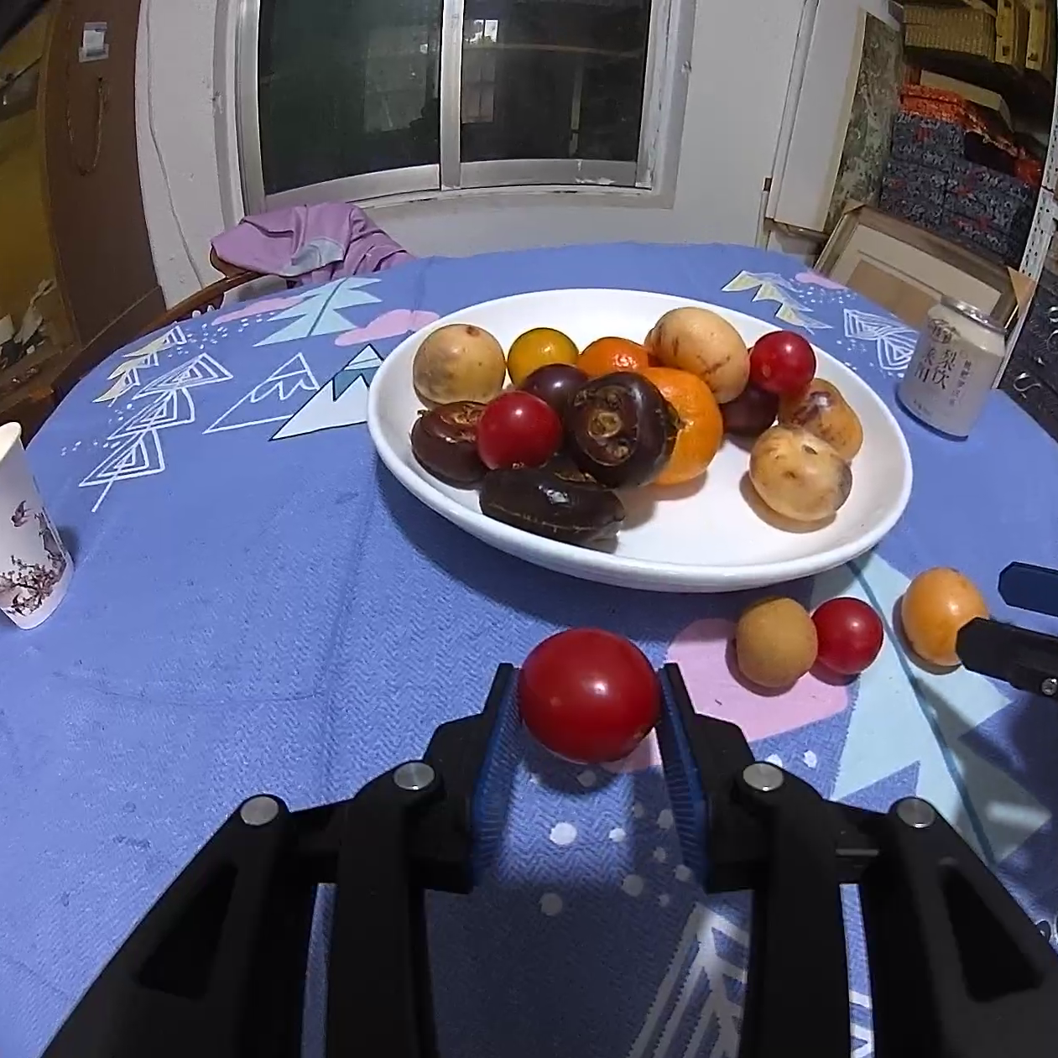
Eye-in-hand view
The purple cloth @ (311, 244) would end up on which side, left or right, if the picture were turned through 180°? right
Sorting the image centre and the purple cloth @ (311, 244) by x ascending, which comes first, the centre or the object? the object
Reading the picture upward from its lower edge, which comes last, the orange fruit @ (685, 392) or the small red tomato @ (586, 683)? the orange fruit
